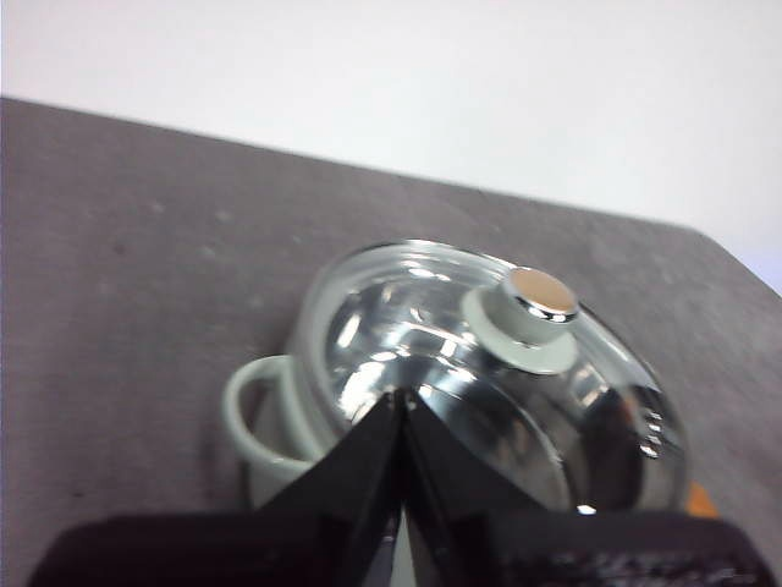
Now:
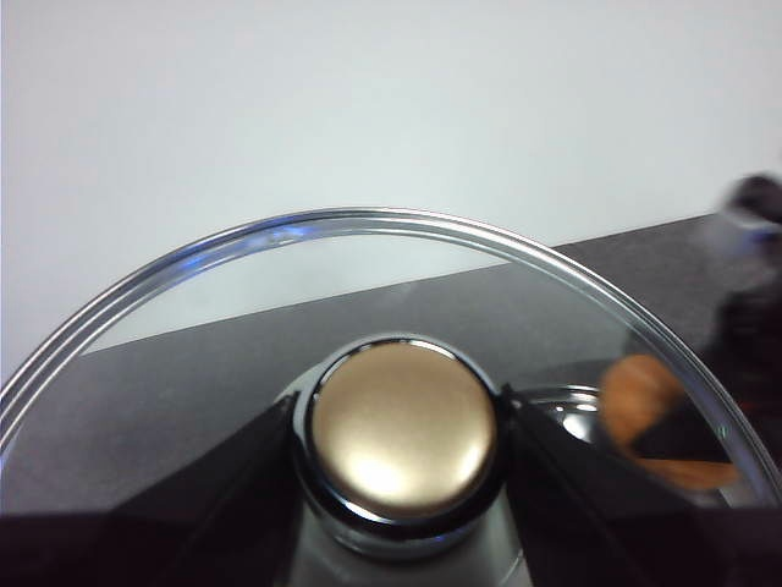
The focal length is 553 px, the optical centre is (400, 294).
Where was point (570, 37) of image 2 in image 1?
out of view
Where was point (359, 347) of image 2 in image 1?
moved
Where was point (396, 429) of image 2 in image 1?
moved
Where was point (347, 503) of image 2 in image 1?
moved
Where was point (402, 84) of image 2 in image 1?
out of view
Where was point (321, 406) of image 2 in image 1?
moved
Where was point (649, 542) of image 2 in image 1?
on the gripper
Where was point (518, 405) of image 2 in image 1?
on the gripper
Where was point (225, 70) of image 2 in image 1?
out of view
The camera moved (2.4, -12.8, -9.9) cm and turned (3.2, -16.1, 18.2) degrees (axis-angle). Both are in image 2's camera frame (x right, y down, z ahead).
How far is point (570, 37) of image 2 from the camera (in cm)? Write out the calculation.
Same point in image 1: out of view, so can't triangulate
Depth by eye: about 76.1 cm
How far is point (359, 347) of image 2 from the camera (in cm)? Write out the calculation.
Same point in image 1: it moved, so can't triangulate
Depth by eye: about 10.9 cm
